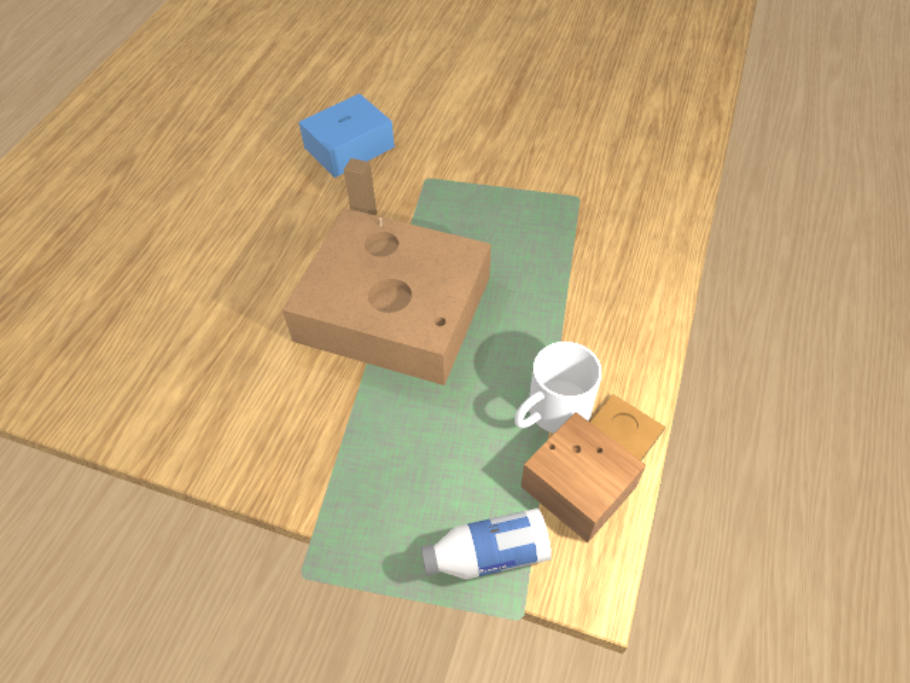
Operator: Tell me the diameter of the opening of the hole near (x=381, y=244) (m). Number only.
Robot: 0.045
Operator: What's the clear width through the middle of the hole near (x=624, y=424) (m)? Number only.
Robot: 0.032
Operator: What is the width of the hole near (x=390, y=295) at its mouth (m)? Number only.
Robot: 0.055
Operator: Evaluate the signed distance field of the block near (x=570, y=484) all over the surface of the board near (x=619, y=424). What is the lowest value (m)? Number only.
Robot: 0.014
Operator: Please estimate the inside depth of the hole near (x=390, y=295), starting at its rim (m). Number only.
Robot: 0.016
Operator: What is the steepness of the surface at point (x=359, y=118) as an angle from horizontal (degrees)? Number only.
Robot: 0
